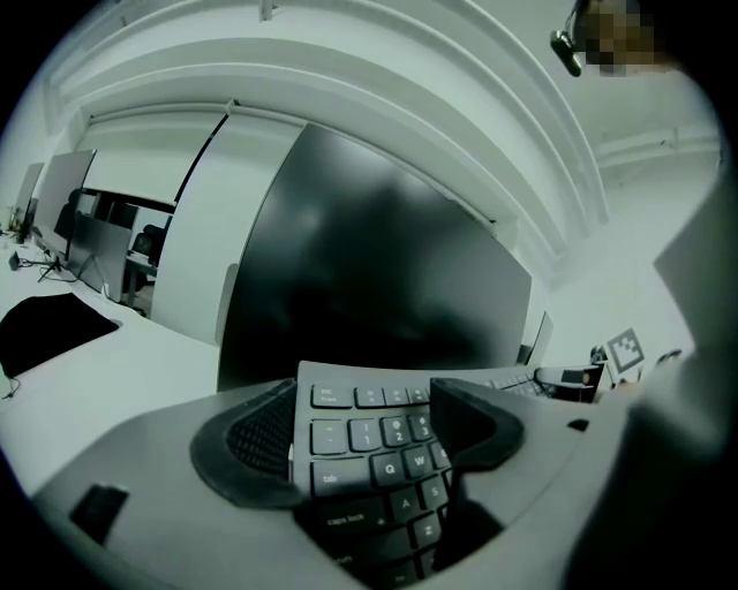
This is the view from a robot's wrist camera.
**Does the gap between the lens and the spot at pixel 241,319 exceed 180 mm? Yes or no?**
no

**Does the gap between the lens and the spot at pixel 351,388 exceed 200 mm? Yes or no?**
no

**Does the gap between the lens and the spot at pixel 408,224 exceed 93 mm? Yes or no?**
yes

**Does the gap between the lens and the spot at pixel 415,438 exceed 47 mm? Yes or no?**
yes

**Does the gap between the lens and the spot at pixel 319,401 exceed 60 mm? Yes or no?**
yes

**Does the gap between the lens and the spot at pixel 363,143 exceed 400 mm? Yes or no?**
yes

